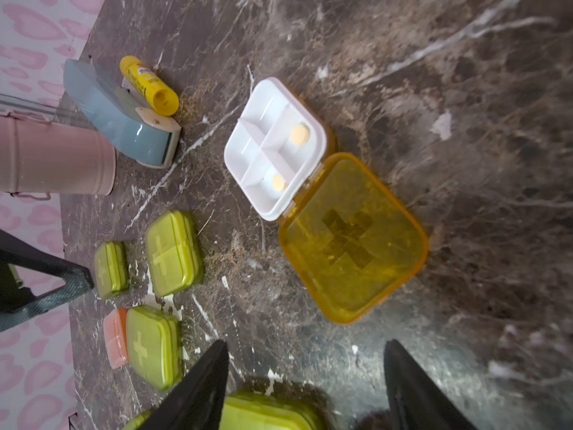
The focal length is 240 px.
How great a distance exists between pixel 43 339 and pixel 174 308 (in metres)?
0.621

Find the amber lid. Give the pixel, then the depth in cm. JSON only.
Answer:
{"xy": [353, 238], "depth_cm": 13.5}

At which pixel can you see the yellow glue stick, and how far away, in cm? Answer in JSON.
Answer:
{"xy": [149, 83], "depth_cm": 24.4}

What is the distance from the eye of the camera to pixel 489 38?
0.094 metres

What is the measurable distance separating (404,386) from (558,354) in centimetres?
6.7

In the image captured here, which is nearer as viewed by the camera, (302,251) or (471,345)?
(471,345)

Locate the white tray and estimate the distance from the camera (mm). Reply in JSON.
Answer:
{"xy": [275, 145], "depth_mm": 148}

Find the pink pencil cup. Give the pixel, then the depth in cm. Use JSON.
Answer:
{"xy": [51, 159], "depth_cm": 32.5}

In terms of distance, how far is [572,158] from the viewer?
0.080 metres

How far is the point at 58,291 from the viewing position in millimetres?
170

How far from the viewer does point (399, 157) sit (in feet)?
0.388

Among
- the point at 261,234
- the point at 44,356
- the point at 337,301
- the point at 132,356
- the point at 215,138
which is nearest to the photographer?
the point at 337,301

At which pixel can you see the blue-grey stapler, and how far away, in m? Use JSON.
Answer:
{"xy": [122, 119], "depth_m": 0.221}

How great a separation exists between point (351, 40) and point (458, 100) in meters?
0.067

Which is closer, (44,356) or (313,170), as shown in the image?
(313,170)

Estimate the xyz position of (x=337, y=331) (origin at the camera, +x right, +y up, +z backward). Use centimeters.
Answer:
(3.1, -6.6, -14.5)

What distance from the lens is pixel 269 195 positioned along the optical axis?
6.09 inches

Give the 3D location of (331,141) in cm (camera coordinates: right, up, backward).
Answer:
(2.6, 3.9, -13.7)

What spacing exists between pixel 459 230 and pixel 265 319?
0.460ft

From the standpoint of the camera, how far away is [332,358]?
5.79 inches

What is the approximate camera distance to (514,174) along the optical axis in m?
0.090

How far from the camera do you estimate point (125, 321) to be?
341mm
